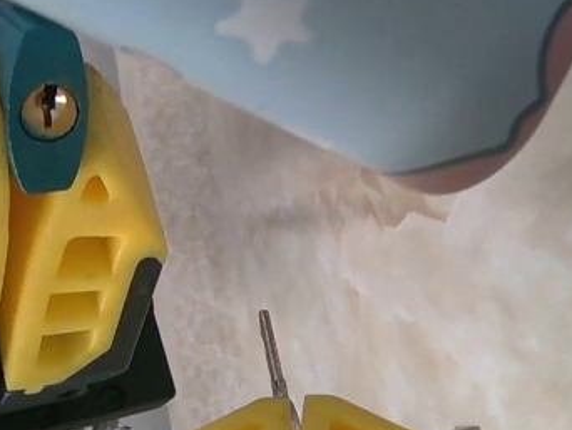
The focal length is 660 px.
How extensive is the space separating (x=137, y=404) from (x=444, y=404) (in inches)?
3.37

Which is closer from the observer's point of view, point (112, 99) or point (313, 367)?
point (112, 99)

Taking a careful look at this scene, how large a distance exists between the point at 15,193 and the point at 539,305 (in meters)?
0.11

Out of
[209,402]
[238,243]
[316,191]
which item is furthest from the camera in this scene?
[209,402]

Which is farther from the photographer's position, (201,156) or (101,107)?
(201,156)

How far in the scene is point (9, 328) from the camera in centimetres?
11.8

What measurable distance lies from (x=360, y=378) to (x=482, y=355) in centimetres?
7.9

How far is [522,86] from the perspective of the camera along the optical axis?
59 millimetres

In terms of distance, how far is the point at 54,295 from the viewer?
0.392 ft

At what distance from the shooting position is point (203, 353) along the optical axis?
1.602 ft

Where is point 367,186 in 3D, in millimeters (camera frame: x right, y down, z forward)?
(26, -9, 212)

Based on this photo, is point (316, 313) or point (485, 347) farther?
point (316, 313)

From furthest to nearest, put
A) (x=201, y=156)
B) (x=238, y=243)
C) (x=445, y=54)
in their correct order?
(x=201, y=156)
(x=238, y=243)
(x=445, y=54)

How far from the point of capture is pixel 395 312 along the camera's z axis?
20.7 centimetres

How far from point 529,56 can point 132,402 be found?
0.441 feet

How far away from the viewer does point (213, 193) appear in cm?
39.4

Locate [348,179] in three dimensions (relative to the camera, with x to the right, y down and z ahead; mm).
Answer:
(21, -12, 224)

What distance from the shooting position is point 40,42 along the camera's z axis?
0.302 ft

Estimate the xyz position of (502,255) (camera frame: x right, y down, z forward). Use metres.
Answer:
(0.051, 0.009, 0.155)

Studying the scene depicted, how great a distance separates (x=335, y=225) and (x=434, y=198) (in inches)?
2.59

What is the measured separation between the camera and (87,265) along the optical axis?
11.7 cm

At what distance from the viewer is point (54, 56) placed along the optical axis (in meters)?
0.09

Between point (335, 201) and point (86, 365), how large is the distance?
0.404ft
